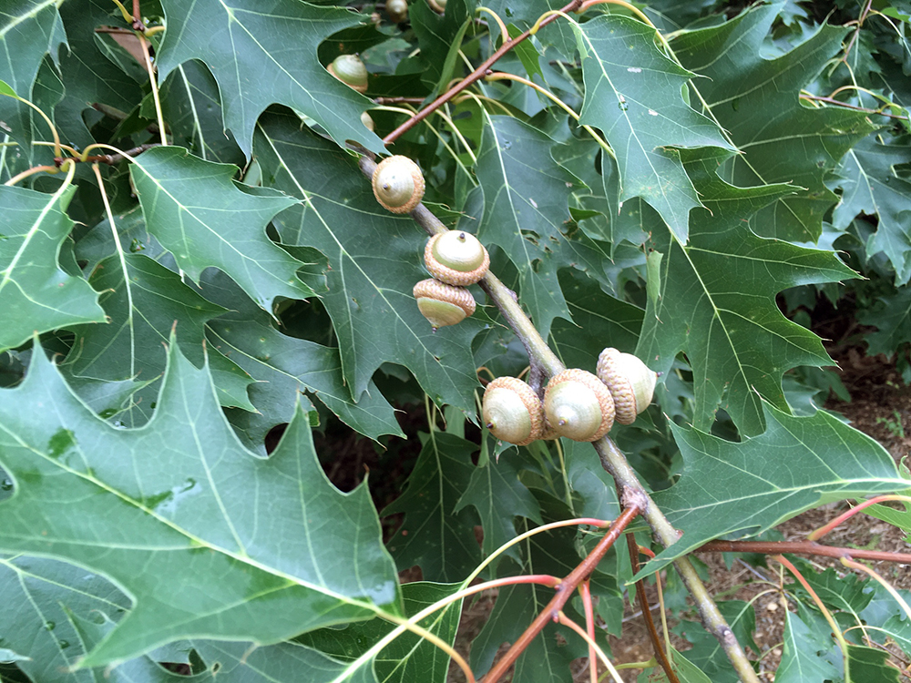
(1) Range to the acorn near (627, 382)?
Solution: Maybe 21.3 centimeters.
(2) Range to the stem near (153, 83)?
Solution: Maybe 23.2 centimeters.
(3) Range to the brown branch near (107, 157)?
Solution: Maybe 23.6 centimeters.
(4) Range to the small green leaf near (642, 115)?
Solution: Maybe 23.2 centimeters.
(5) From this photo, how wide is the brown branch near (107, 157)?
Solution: About 0.4 centimeters, judging by the image.
